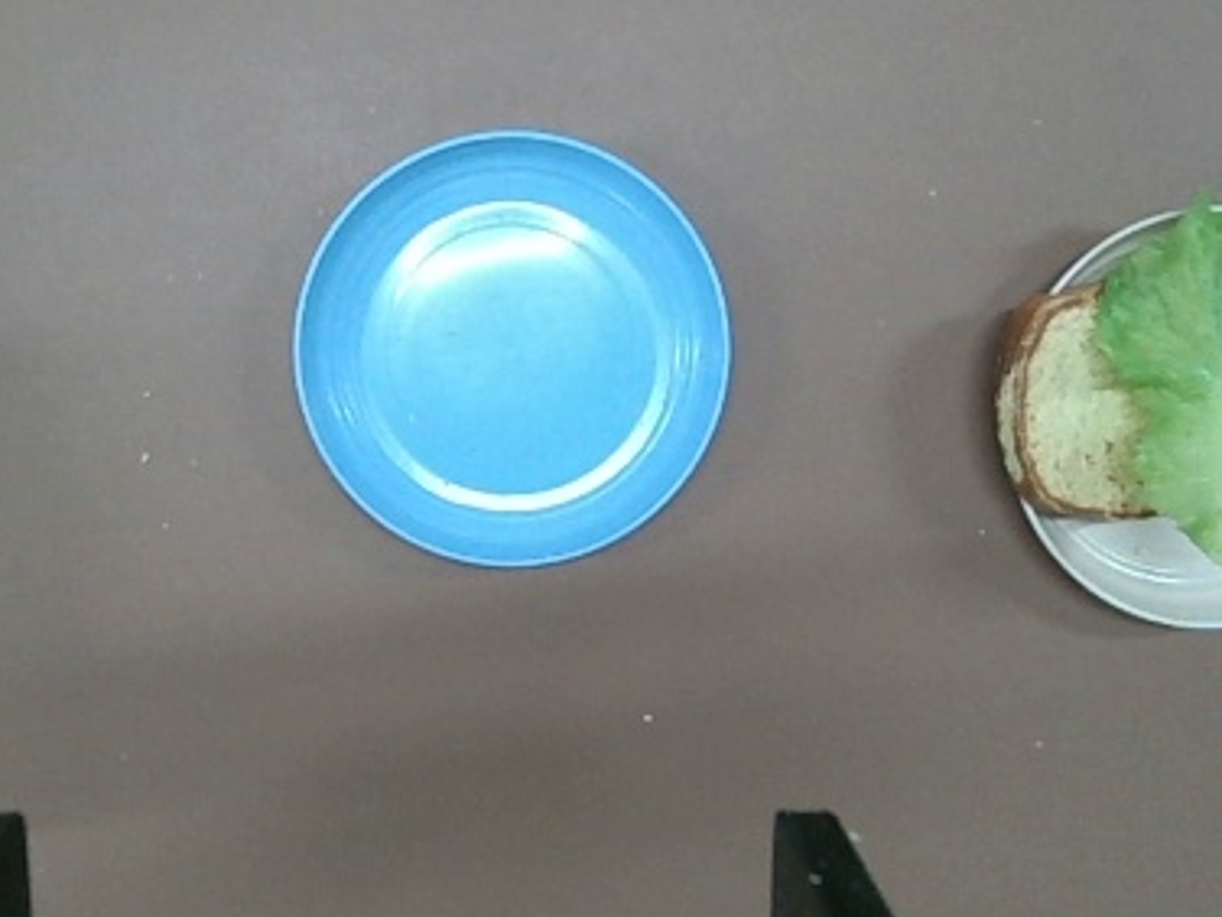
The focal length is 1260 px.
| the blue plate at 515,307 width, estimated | 19.9 centimeters. |
